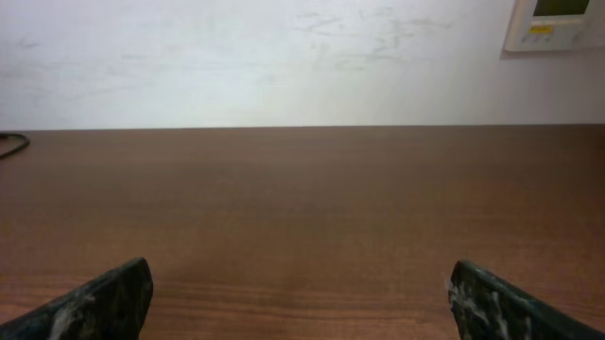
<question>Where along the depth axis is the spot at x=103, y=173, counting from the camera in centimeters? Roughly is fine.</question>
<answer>50</answer>
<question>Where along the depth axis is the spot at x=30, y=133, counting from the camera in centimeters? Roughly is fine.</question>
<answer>65</answer>
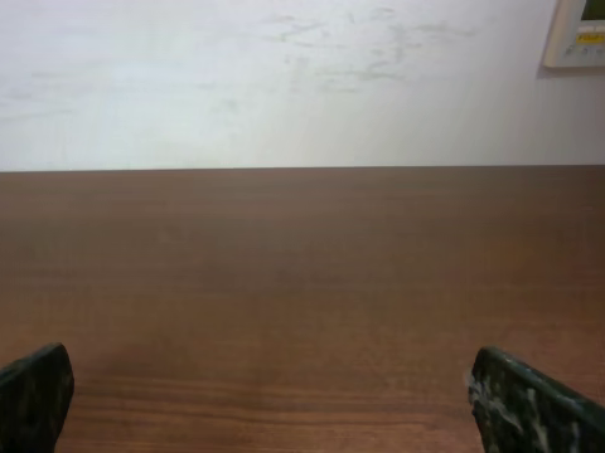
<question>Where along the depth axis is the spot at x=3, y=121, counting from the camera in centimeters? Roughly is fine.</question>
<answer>58</answer>
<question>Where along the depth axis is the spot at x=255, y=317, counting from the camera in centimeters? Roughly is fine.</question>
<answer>35</answer>
